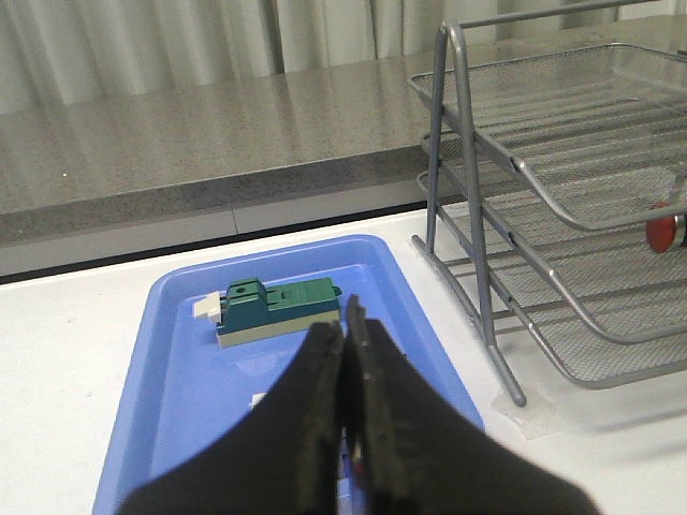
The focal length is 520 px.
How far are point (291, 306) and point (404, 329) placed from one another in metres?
0.109

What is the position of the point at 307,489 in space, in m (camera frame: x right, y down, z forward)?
(-0.004, 0.029, 0.060)

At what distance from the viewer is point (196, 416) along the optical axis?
43.6 centimetres

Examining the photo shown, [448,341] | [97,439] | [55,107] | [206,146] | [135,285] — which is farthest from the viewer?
[55,107]

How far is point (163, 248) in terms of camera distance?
70.1 cm

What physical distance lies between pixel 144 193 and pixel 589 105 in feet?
1.712

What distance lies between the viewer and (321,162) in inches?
26.54

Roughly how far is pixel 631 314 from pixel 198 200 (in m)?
0.497

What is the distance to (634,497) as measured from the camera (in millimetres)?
333

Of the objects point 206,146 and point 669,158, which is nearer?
point 669,158

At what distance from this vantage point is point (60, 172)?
2.470 ft

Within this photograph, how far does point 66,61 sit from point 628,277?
3.864ft

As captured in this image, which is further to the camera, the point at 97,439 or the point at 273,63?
the point at 273,63

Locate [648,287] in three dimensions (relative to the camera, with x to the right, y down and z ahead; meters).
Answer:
(0.281, 0.049, 0.490)

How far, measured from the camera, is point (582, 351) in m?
0.436

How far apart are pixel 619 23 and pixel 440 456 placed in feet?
4.782

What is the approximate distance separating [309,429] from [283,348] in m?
0.435

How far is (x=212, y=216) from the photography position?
68.6cm

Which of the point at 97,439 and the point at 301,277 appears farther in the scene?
the point at 301,277

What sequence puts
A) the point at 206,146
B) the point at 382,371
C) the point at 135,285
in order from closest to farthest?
1. the point at 382,371
2. the point at 135,285
3. the point at 206,146

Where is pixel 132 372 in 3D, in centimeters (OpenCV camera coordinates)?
(-18.1, 11.9, 45.3)

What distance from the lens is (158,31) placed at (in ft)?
3.892

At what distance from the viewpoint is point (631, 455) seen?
1.181ft
